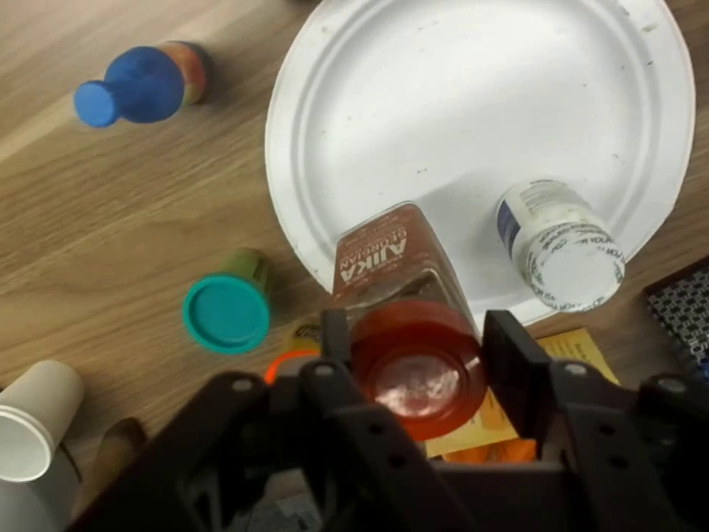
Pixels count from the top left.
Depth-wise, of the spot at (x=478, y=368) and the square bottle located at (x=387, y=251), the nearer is the spot at (x=478, y=368).
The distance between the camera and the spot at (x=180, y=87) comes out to 0.249 m.
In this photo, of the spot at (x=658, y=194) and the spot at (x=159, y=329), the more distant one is the spot at (x=159, y=329).
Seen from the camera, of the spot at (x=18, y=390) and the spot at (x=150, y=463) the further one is the spot at (x=18, y=390).
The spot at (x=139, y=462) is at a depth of 0.092 m.
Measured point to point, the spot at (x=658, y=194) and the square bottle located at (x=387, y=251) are 0.178 m apart.
